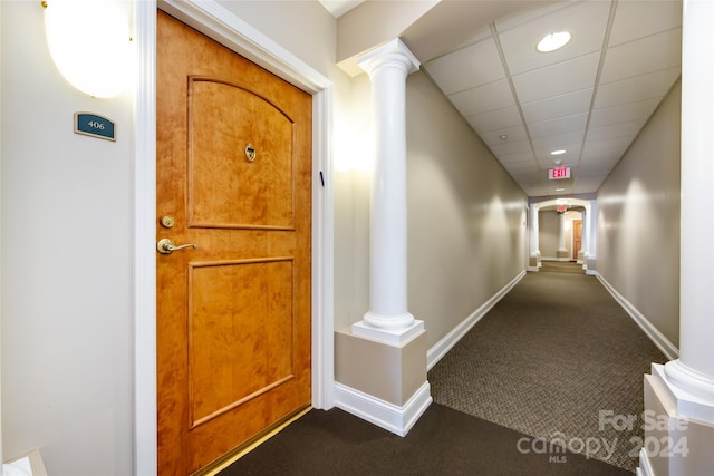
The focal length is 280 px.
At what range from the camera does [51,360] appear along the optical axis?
0.88 meters

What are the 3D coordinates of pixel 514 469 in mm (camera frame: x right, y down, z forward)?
(764, 1124, 1362)

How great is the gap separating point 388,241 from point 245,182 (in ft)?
2.95

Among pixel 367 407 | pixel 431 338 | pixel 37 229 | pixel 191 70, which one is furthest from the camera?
pixel 431 338

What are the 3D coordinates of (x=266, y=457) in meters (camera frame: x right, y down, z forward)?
(-0.46, 1.12, 1.43)

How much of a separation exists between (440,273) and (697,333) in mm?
1725

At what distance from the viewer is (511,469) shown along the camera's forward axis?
1.36 metres

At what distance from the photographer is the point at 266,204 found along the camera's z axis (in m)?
1.58

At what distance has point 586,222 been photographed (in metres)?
10.4

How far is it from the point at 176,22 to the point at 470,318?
12.1 feet

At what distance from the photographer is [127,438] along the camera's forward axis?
1039mm

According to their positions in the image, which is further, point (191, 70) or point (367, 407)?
point (367, 407)

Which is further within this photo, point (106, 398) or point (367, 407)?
point (367, 407)

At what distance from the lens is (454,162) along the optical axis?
3.12 metres

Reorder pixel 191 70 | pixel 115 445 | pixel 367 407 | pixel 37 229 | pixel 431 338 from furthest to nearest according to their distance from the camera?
pixel 431 338
pixel 367 407
pixel 191 70
pixel 115 445
pixel 37 229

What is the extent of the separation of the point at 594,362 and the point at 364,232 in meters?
2.41

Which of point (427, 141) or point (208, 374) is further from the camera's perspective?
point (427, 141)

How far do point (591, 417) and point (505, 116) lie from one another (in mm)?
2932

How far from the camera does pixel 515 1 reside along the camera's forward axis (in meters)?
1.47

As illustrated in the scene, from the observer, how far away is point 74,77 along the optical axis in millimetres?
908

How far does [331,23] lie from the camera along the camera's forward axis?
1896 millimetres

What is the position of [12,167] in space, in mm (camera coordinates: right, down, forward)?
(-997, -204, 815)

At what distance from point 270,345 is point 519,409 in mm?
1645
